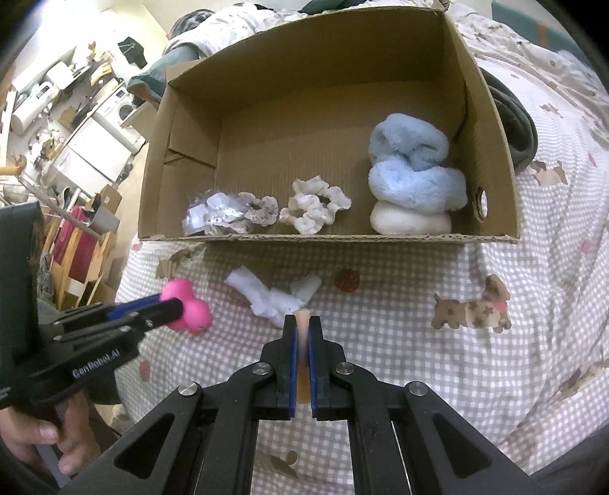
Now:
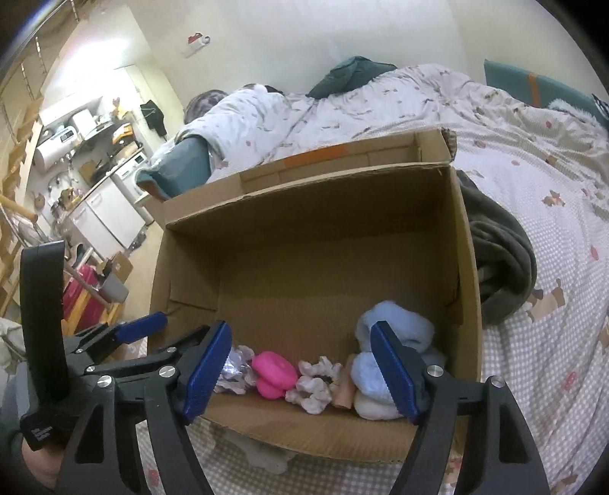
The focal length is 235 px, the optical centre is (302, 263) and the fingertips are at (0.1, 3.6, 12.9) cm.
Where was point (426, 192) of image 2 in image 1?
[427, 38]
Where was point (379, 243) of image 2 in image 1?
[383, 88]
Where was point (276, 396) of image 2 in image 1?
[273, 222]
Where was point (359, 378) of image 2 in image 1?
[378, 179]
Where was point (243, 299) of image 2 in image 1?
[245, 148]
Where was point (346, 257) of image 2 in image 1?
[351, 98]
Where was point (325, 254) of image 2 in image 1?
[330, 97]
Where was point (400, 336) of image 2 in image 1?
[416, 137]
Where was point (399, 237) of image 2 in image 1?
[401, 85]
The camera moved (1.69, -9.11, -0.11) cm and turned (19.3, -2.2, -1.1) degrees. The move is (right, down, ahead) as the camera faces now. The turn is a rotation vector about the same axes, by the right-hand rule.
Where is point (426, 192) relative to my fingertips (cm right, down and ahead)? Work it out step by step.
Match in image 1: (427, 38)
Lens distortion: too large to triangulate
Depth by eye ≈ 15.1 cm
Right of the camera ≈ 9.2 cm
Down from the camera ≈ -5.3 cm
From the fingertips = (right, down, depth) − fingertips = (9.2, -5.3, 15.1) − (0.1, 3.6, 12.9) = (9.1, -8.9, 2.2) cm
Between the fingers? no
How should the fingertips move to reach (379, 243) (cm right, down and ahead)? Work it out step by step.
Match in image 1: (383, 88)
Lens distortion: too large to triangulate
Depth by eye ≈ 22.9 cm
Right of the camera ≈ 7.8 cm
Down from the camera ≈ -2.1 cm
From the fingertips = (right, down, depth) − fingertips = (7.8, -2.1, 22.9) − (0.1, 3.6, 12.9) = (7.7, -5.7, 10.0) cm
Between the fingers? no
